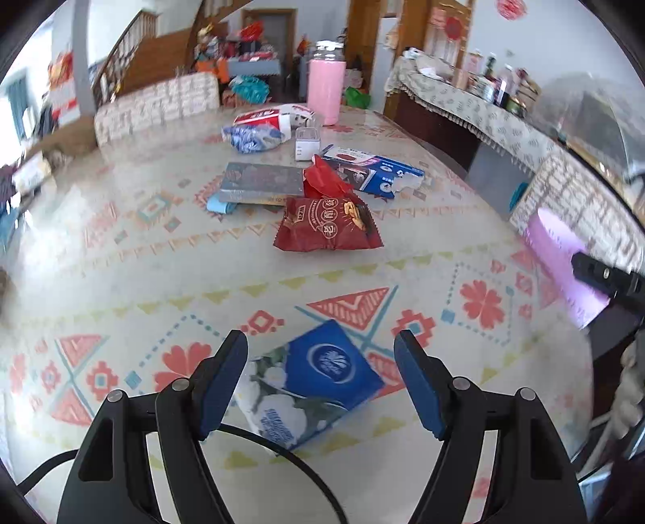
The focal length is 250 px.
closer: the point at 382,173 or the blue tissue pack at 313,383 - The blue tissue pack at 313,383.
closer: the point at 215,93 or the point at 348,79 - The point at 215,93.
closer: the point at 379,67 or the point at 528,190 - The point at 528,190.
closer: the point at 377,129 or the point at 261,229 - The point at 261,229.
